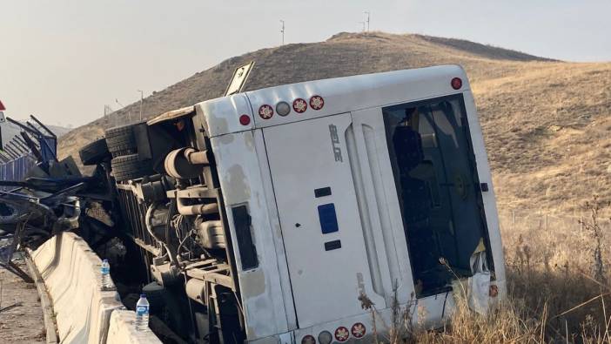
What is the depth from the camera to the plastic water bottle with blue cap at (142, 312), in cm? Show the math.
Edge pixels: (143, 294), (141, 329)
Actual span parallel to the image plane ≈ 23.4 cm
Span in the image = sqrt((143 - 141)^2 + (329 - 294)^2) = 35 px
Focal length ≈ 1400 px
Distance = focal length * actual span / span in the image = 1400 * 23.4 / 35 = 936.0 cm
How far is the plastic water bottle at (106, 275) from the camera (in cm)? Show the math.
Edge pixels: (106, 259), (107, 290)
Actual span parallel to the image plane ≈ 29.9 cm
Span in the image = sqrt((107 - 106)^2 + (290 - 259)^2) = 31 px
Distance = focal length * actual span / span in the image = 1400 * 29.9 / 31 = 1350.3 cm
